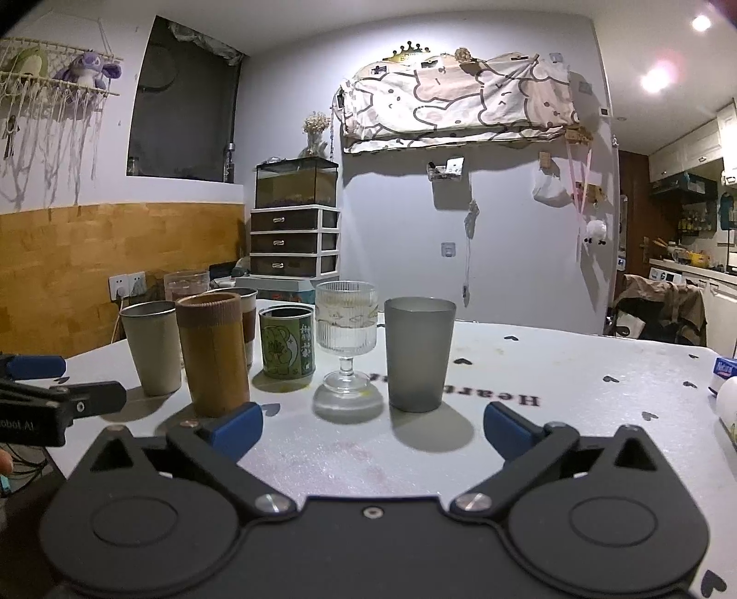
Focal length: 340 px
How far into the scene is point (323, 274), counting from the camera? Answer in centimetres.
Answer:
It's 133.5 centimetres away.
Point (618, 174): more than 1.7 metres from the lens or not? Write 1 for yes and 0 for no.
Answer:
0
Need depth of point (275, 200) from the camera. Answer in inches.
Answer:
Looks like 50.5 inches.
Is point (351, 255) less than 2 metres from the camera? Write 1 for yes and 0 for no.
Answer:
1
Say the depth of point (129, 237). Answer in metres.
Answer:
The depth is 1.003 metres.
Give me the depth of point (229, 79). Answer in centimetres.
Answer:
137.1 centimetres or so.
